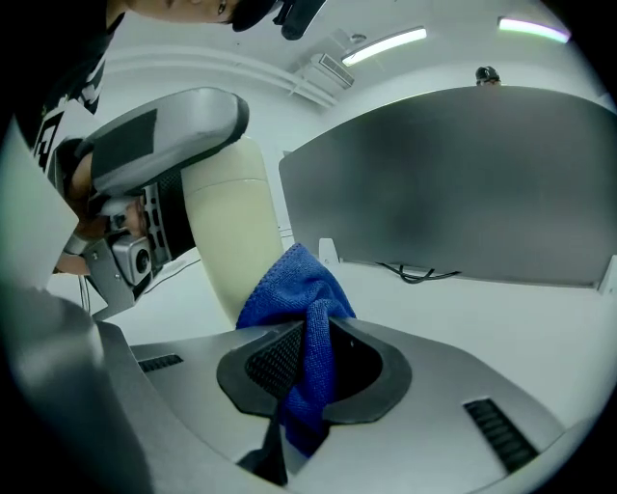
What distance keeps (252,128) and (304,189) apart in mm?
1925

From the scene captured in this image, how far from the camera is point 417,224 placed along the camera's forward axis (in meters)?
0.192

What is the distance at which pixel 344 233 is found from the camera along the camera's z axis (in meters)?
0.293

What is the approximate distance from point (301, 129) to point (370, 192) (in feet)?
8.431

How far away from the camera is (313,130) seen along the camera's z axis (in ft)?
7.221

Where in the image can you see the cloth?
(294, 284)

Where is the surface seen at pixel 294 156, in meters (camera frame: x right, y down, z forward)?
(-0.043, -0.205, 0.299)

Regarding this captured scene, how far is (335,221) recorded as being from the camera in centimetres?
29.5

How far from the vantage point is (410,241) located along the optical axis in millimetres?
209

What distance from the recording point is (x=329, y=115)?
2.230 meters

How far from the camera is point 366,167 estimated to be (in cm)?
21.2

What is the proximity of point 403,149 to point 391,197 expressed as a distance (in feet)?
0.243

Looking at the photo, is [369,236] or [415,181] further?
[369,236]

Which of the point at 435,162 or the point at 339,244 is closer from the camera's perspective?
the point at 435,162

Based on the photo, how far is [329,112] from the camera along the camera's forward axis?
2.205 metres

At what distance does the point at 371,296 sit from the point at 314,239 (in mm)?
201

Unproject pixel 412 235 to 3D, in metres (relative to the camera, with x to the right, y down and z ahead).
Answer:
(0.156, -0.017, 0.204)

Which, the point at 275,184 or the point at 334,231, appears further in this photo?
the point at 275,184
